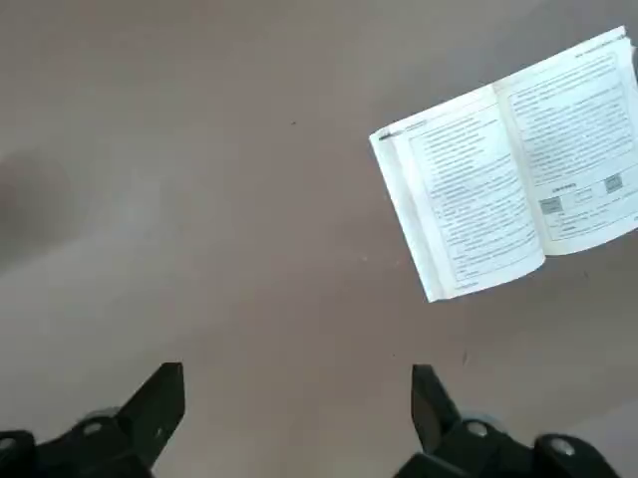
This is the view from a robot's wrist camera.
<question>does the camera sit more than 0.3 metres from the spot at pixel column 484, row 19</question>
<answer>yes</answer>
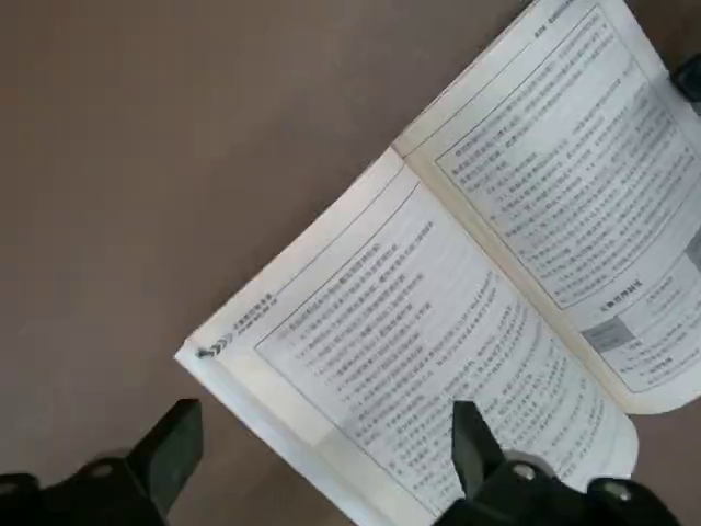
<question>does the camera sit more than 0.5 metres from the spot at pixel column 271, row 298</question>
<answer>no</answer>
